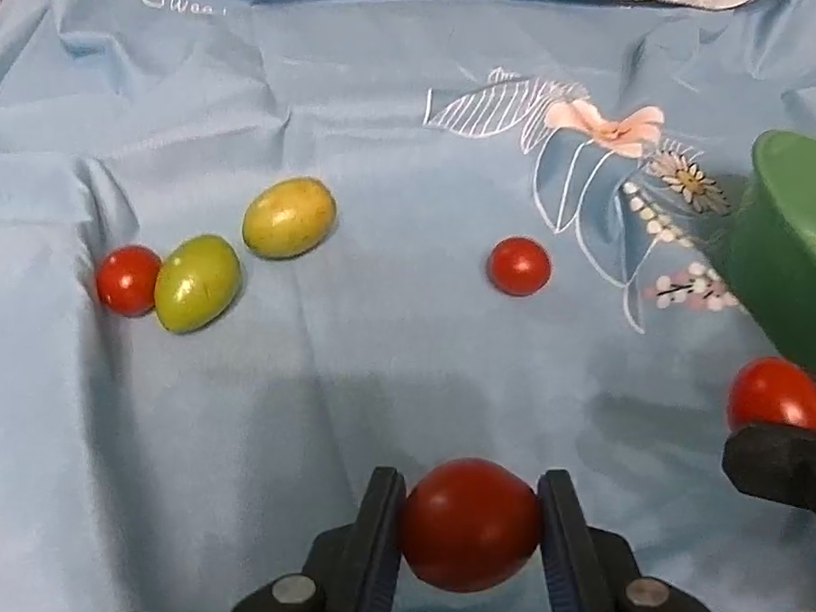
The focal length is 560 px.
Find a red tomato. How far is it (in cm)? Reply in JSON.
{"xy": [468, 521], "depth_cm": 10.2}
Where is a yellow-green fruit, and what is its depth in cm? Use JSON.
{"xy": [292, 214], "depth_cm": 23.2}
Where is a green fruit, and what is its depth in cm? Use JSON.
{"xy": [196, 283], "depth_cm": 20.1}
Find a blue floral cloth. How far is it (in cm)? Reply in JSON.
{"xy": [56, 467], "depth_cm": 14.6}
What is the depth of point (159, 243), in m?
0.24
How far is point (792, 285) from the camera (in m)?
0.24
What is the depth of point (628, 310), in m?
0.28
